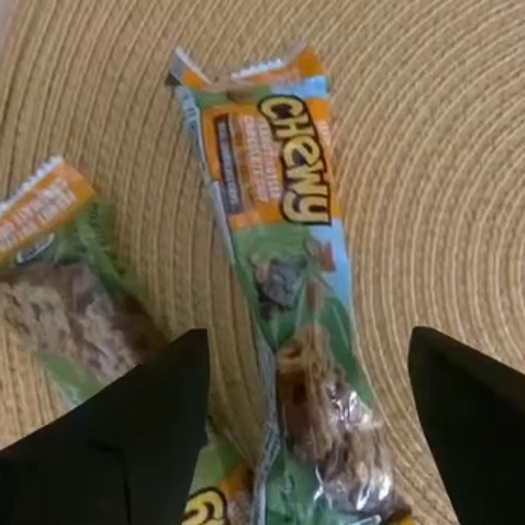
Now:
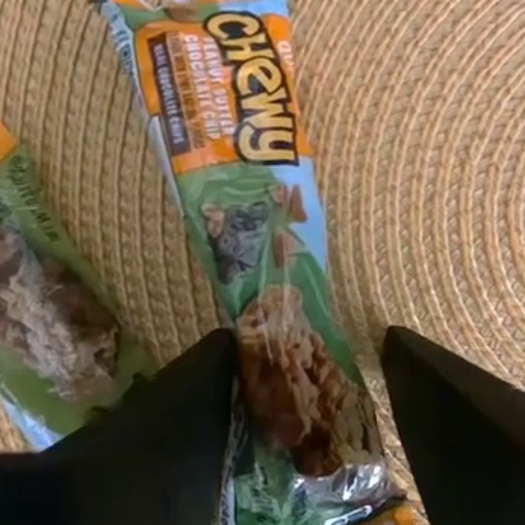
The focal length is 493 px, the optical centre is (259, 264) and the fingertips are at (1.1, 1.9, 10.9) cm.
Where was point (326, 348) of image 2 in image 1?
[347, 378]
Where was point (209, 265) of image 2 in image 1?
[254, 305]
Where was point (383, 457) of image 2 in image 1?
[393, 474]
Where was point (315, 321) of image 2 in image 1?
[339, 355]
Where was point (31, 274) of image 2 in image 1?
[102, 304]
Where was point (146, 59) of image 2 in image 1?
[210, 134]
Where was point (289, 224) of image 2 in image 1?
[321, 274]
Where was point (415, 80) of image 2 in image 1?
[431, 152]
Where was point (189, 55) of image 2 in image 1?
[246, 132]
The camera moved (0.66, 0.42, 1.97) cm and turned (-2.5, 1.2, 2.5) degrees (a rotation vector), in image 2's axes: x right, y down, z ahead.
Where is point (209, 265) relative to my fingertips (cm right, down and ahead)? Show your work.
Same point in image 1: (254, 305)
Lens distortion: small
With the camera's turn undone = (254, 305) rotated by (2.5, -1.2, -2.5) degrees = (245, 284)
Parallax in x = 245 - 209 = 36 px
Pixels from centre = 245 - 259 = -14 px
Depth = (focal length · move right - pixels from centre · move ahead) / parallax = (493 · 0.66 - (-14) · 1.97) / 36 = (325.38 - (-27.58)) / 36 = 352.96 / 36 = 9.8 cm
Right of the camera = (x - centre x) · depth / focal length = (209 - 259) · 9.8 / 493 = -1.0 cm
Down from the camera = (y - centre y) · depth / focal length = (265 - 264) · 9.8 / 493 = 0.0 cm
From the fingertips = (right, down, depth) - fingertips = (-1.0, 0.0, 9.8) - (1.1, 1.9, 10.9) = (-2.1, -1.9, -1.1) cm
Is that point where the fingertips would close? no
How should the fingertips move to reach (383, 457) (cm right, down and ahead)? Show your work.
Same point in image 1: (393, 474)
Lens distortion: small
With the camera's turn undone = (393, 474) rotated by (2.5, -1.2, -2.5) degrees = (388, 442)
Parallax in y = 442 - 457 = -15 px
Pixels from centre = 442 - 264 = 178 px
Depth = (focal length · move down - pixels from centre · move ahead) / parallax = (493 · 0.42 - 178 · 1.97) / (-15) = (207.06 - 350.66) / (-15) = -143.6 / (-15) = 9.6 cm
Right of the camera = (x - centre x) · depth / focal length = (383 - 259) · 9.6 / 493 = 2.4 cm
Down from the camera = (y - centre y) · depth / focal length = (457 - 264) · 9.6 / 493 = 3.8 cm
From the fingertips = (right, down, depth) - fingertips = (2.4, 3.8, 9.6) - (1.1, 1.9, 10.9) = (1.3, 1.9, -1.3) cm
Is that point where the fingertips would close? maybe
